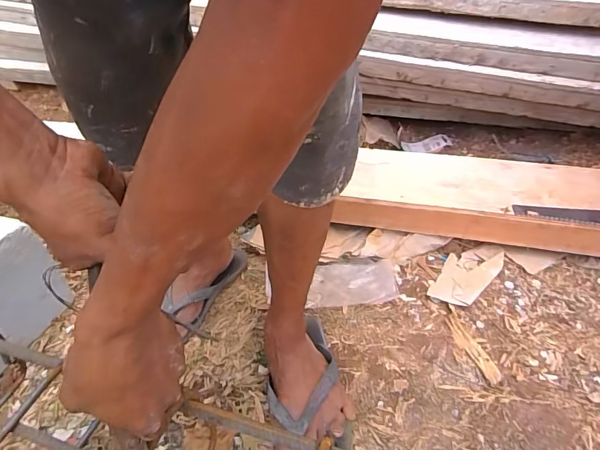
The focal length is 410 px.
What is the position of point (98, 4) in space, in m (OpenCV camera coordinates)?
(-0.175, -0.192, 0.351)

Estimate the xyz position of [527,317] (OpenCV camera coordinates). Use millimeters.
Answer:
(355, 144, 664)

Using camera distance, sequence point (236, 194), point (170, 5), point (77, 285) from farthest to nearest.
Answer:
point (77, 285), point (170, 5), point (236, 194)

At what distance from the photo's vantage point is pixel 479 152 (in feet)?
3.46

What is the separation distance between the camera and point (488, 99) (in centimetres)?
92.8

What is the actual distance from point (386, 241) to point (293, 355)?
333 millimetres

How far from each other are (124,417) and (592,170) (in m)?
0.89

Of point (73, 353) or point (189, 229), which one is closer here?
point (189, 229)

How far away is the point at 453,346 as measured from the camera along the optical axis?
0.62 meters

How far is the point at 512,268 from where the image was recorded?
2.444ft

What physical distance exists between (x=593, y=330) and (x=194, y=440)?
0.59m

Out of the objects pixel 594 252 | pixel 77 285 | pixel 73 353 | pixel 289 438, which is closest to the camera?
pixel 73 353

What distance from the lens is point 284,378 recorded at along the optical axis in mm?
537

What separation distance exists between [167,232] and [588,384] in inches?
24.24

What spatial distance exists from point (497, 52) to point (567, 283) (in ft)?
1.62

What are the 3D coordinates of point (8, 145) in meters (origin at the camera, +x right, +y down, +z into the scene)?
(-0.166, -0.045, 0.227)

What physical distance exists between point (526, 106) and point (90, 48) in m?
0.90

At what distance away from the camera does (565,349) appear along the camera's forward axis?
61.2 cm

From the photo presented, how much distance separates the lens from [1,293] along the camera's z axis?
0.61m

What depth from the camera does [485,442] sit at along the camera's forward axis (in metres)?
0.52

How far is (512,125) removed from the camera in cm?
108.2

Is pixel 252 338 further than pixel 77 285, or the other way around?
pixel 77 285

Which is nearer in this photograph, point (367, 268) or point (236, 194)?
point (236, 194)
